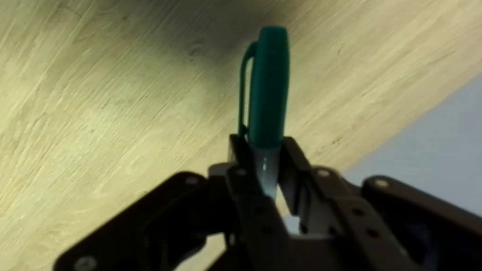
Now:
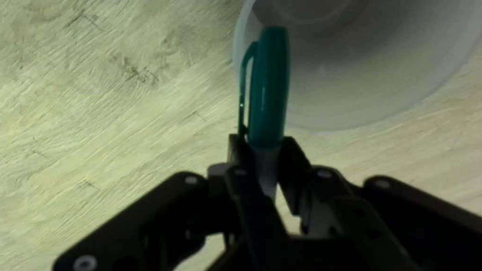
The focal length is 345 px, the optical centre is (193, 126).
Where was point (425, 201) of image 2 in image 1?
on the gripper
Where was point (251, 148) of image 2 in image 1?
on the gripper
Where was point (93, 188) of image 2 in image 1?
out of view
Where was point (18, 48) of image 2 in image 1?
out of view
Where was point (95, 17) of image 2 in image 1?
out of view
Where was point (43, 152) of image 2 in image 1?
out of view
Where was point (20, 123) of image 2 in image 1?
out of view
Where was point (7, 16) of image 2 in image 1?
out of view
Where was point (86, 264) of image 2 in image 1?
on the gripper
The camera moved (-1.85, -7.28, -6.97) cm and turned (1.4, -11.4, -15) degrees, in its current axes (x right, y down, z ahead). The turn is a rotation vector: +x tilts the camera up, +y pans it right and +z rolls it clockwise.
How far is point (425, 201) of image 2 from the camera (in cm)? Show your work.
Match in image 1: it moves with the camera, so can't triangulate
Estimated depth ≈ 11.0 cm
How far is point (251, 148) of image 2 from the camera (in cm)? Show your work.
Match in image 1: it moves with the camera, so can't triangulate
Estimated depth ≈ 15.3 cm
